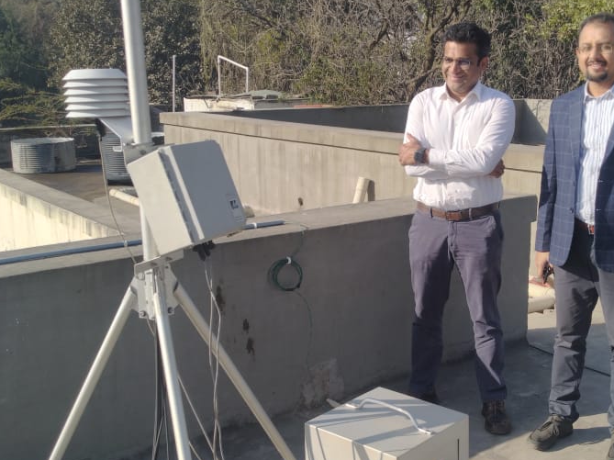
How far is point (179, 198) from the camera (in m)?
2.06
